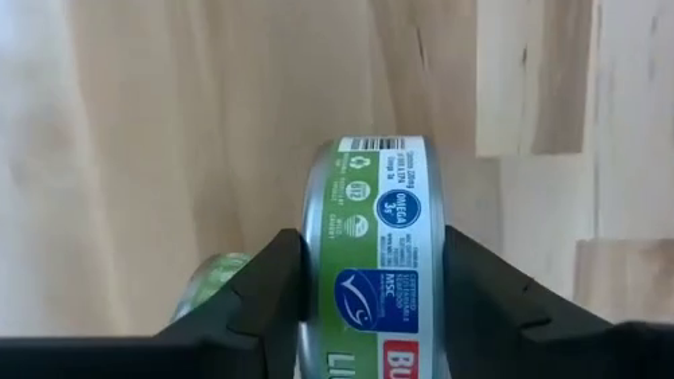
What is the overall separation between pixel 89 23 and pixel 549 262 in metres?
0.23

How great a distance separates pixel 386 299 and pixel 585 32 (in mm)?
149

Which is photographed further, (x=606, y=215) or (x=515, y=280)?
(x=606, y=215)

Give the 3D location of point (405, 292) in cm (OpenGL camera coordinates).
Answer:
(1.4, -2.1, -9.0)

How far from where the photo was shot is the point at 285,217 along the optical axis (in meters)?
0.20

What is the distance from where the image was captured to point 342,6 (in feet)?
0.59

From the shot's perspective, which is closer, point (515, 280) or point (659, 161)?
point (515, 280)

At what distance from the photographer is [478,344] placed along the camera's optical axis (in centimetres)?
7.4

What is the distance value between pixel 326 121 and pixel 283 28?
0.143ft

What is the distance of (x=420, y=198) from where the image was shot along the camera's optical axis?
97mm

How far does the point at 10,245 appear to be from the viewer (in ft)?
0.73

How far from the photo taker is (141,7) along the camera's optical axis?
0.608ft

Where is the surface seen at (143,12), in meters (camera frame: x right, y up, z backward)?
(-0.085, 0.078, -0.186)

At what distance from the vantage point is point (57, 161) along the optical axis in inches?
8.18

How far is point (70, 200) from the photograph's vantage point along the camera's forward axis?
0.21m

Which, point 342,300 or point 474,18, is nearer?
point 342,300

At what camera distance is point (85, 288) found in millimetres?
225

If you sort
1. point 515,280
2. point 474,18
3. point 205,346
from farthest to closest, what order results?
point 474,18, point 515,280, point 205,346

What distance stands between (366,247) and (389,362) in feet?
0.08

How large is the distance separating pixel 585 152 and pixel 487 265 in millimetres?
132

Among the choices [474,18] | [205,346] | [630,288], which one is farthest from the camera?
[630,288]

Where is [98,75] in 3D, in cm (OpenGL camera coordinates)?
(-11.0, 5.2, -19.5)

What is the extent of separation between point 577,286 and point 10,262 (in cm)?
28.4
